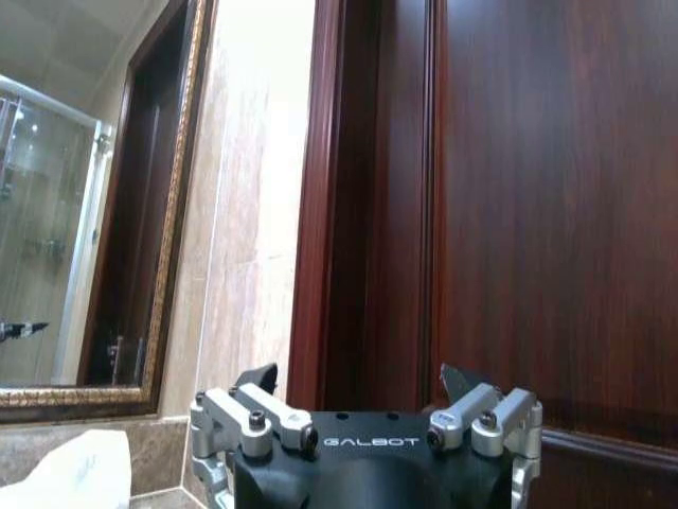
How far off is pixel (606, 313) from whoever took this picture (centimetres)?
About 35 centimetres
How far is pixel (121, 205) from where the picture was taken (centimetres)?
About 121 centimetres
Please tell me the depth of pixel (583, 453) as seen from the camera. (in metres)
About 0.34 metres
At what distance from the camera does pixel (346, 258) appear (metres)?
About 0.55 metres
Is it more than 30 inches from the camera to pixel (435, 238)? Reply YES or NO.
NO
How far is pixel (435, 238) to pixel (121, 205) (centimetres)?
About 117 centimetres
